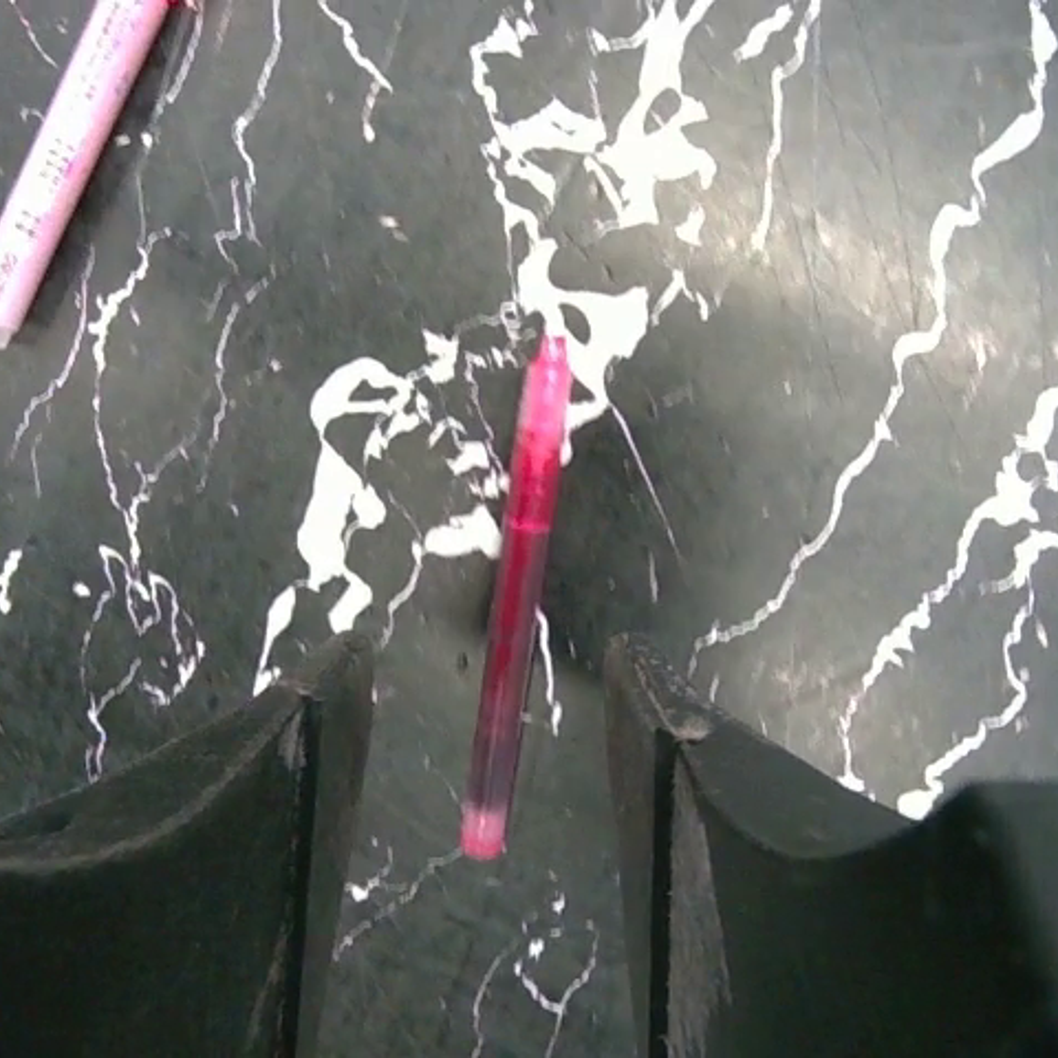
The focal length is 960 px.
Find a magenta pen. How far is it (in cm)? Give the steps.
Location: (547, 375)
Edges: (479, 859), (554, 337)
Apparent span = sqrt((554 - 479)**2 + (859 - 337)**2) = 527 px
True span ~ 11.5 cm
Distance from the camera = focal length * true span / apparent span = 960 * 11.5 / 527 = 20.9 cm
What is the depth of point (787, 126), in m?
0.18
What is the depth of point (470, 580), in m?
0.21
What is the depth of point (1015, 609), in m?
0.19
